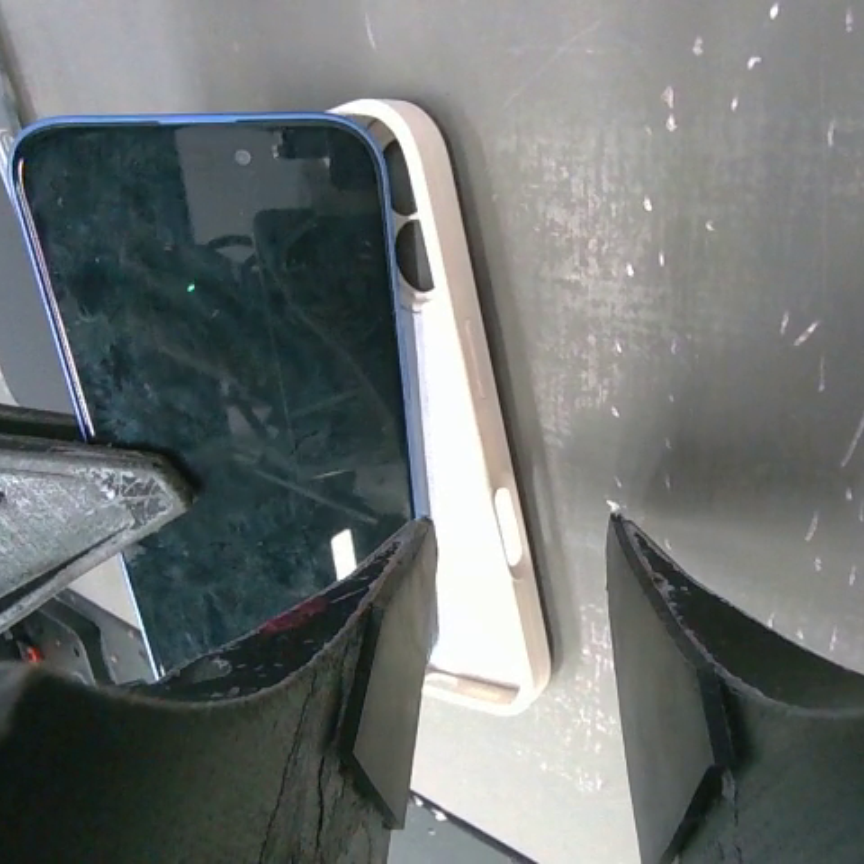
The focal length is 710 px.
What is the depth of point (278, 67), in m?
0.17
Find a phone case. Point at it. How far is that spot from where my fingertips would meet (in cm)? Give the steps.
Where the fingertips would meet: pixel (522, 534), depth ≈ 14.9 cm
Phone case: pixel (490, 665), depth ≈ 18.6 cm
Forward = object depth − fingertip depth = 18.6 − 14.9 = 3.7 cm
Right of the fingertips ≈ -0.9 cm
Down from the fingertips ≈ 4.0 cm
Straight-line distance = √(forward² + right² + down²) = √(3.7² + (-0.9)² + 4.0²) = 5.5 cm
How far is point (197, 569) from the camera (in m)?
0.17
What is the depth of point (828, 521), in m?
0.13
